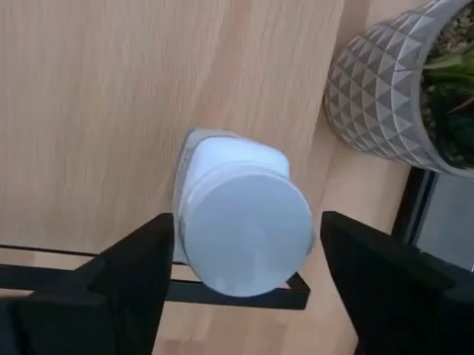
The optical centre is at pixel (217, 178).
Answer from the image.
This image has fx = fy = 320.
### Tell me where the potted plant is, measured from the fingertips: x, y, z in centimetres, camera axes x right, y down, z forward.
[12.9, -7.4, 10.0]

